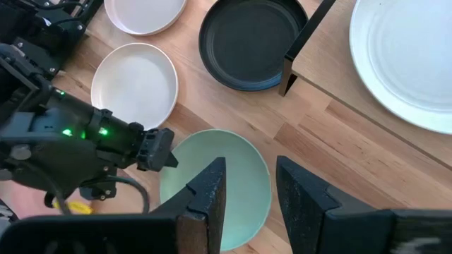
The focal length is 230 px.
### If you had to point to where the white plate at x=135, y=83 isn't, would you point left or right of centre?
Right

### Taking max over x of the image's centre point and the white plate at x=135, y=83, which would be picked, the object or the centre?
The centre

